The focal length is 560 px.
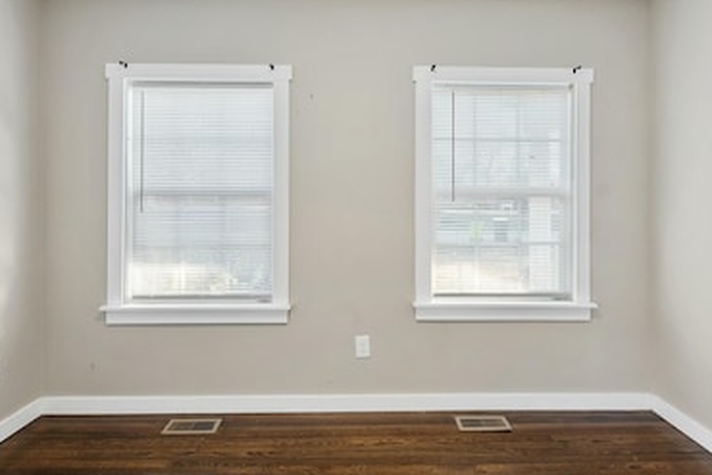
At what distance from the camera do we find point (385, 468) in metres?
2.66

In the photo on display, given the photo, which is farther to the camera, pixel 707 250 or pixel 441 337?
pixel 441 337

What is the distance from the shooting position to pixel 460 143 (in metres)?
3.28

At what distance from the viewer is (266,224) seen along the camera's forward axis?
3278 millimetres

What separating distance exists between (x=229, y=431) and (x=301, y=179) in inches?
56.2

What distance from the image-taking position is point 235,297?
333 centimetres

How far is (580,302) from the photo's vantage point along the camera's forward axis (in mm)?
3313

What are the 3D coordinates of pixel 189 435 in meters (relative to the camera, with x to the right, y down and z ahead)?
(-0.88, 1.03, 3.03)

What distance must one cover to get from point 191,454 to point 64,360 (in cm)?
107

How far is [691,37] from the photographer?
9.32 ft

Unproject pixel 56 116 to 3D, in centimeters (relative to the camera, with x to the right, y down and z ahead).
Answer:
(-173, -71, 319)

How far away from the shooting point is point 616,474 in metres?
2.61

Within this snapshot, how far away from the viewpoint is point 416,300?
3282mm

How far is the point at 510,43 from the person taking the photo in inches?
126

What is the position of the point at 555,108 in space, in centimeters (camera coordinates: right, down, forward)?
(120, -78, 328)

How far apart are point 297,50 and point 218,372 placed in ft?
6.32

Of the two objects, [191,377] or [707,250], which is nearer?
[707,250]

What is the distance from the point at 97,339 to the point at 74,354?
16 centimetres

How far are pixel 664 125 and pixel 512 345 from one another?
154 cm

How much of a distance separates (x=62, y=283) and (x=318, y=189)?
62.1 inches
